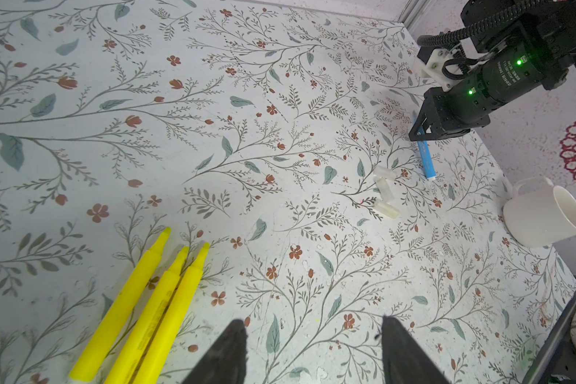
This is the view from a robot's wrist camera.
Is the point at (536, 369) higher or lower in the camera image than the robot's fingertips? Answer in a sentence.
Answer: The point at (536, 369) is lower in the camera image.
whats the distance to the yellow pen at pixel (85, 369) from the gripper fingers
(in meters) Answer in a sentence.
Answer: Right now, the yellow pen at pixel (85, 369) is 0.198m from the gripper tips.
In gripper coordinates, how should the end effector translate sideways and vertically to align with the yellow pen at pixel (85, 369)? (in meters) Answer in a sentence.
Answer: In the end effector's frame, pointing the fingers straight at the yellow pen at pixel (85, 369) calls for a shift of 0.168m left and 0.098m down.
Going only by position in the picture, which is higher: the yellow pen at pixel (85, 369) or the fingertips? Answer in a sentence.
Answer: The fingertips are higher in the picture.
